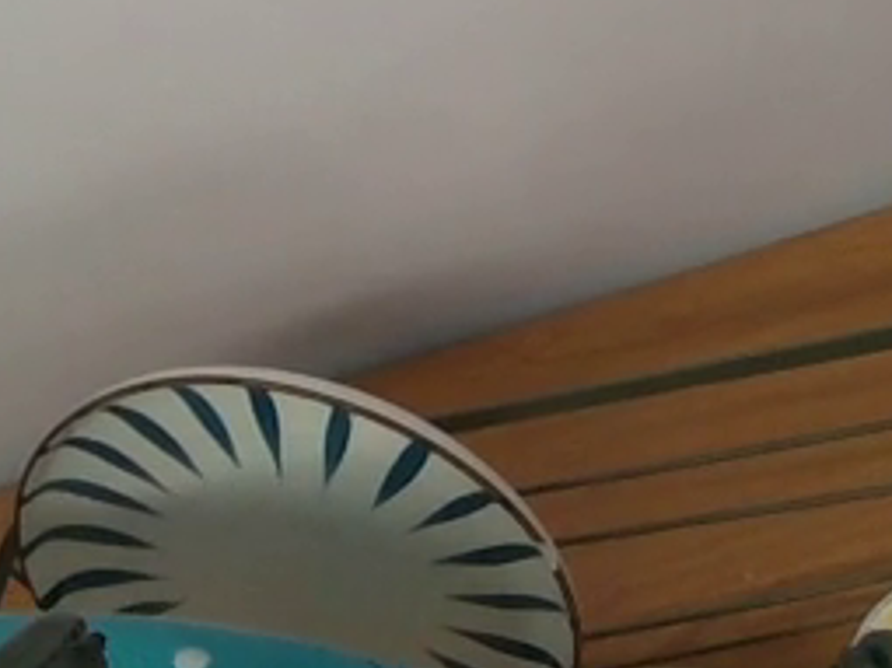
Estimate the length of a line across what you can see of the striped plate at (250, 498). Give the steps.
True size ≈ 18.7 cm
Opposite edges: (44, 446), (574, 625)
Apparent size = √((574 - 44)² + (625 - 446)²) = 559 px
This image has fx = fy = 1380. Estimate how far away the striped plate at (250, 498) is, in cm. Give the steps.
Distance from the camera = focal length · true size / apparent size = 1380 · 18.7 / 559 = 46.2 cm
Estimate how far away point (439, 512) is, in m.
0.44
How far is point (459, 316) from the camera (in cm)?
67.1
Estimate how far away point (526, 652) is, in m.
0.46
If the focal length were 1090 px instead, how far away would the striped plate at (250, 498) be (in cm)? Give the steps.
Distance from the camera = focal length · true size / apparent size = 1090 · 18.7 / 559 = 36.5 cm
